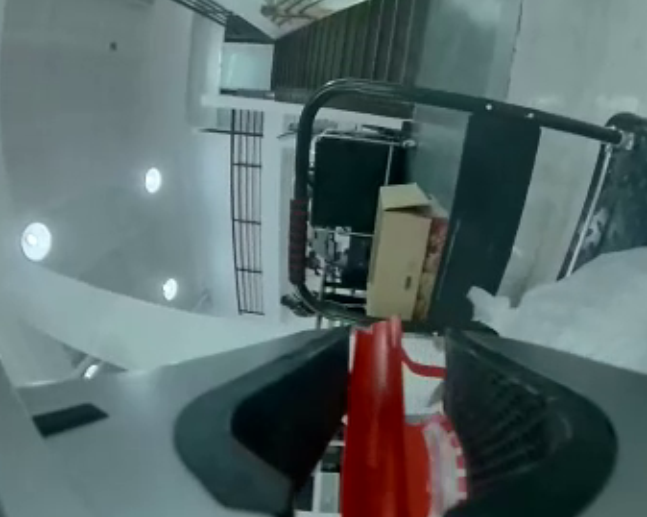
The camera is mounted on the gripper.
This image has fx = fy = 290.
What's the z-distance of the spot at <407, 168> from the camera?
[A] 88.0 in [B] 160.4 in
[A]
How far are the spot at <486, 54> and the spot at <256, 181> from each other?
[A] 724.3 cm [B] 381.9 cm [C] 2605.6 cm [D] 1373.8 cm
[A]
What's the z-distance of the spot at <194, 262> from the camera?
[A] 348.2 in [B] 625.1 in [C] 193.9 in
[A]
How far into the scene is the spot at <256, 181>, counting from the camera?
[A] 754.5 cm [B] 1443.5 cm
[A]
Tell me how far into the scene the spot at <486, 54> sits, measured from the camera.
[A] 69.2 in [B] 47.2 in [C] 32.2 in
[C]
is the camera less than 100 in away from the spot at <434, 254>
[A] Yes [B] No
[A]
